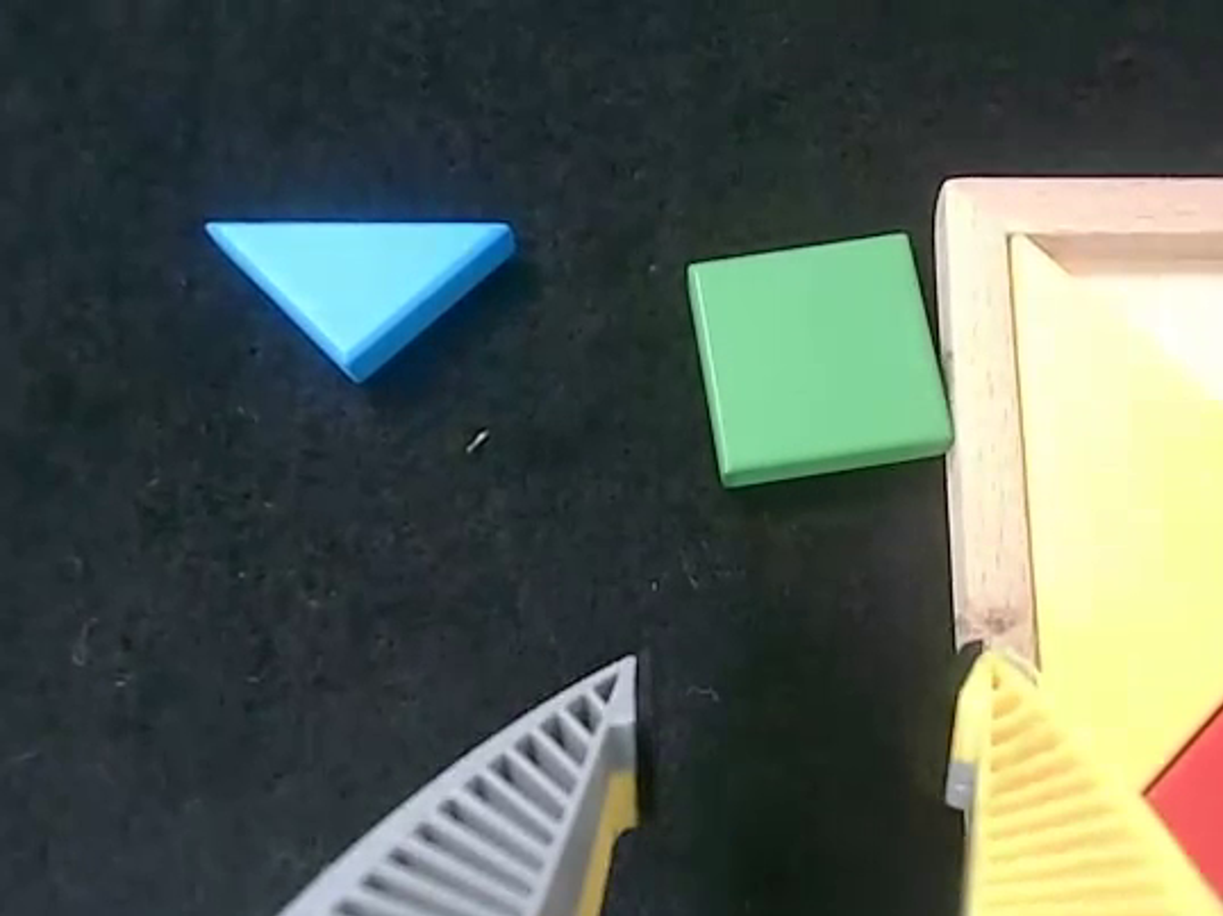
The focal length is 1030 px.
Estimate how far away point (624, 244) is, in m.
0.169
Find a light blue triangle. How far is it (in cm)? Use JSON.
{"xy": [367, 278], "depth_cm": 15.9}
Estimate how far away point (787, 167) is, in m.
0.173
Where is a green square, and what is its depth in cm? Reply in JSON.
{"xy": [819, 355], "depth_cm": 15.5}
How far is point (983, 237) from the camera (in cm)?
16.2
